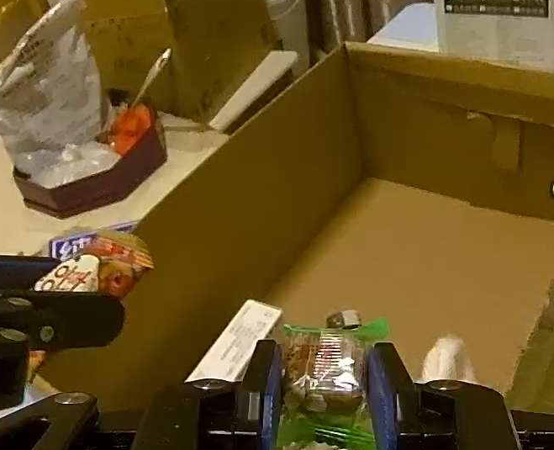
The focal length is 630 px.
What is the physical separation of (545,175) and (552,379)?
15.3 cm

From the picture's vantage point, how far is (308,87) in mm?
440

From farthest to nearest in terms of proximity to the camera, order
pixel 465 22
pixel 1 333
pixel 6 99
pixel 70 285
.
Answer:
pixel 6 99 → pixel 465 22 → pixel 70 285 → pixel 1 333

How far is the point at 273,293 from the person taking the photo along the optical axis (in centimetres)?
46.0

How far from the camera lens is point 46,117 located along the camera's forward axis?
1.139 meters

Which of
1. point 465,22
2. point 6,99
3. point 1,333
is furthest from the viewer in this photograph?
point 6,99

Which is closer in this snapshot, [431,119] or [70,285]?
[70,285]

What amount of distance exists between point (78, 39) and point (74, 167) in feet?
0.850

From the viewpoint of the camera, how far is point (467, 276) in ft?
1.416

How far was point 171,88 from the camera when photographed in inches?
49.33

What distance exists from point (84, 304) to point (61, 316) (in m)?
0.011

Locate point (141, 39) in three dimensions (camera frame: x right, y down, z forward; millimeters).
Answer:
(-275, -369, 1203)

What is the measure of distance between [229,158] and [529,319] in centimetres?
22.2

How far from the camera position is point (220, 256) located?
0.405 m

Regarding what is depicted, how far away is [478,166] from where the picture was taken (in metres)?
0.457

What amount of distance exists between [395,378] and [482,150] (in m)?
0.369

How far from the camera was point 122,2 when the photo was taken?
116.9cm

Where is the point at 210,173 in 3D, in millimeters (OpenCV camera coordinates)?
(-40, -31, 379)

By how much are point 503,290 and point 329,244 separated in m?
0.141

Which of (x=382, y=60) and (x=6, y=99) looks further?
(x=6, y=99)

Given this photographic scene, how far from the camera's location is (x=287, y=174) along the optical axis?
0.445 metres

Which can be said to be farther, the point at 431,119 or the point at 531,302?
the point at 431,119

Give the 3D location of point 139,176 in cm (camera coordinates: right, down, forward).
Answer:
(-24.8, -8.7, 111.7)
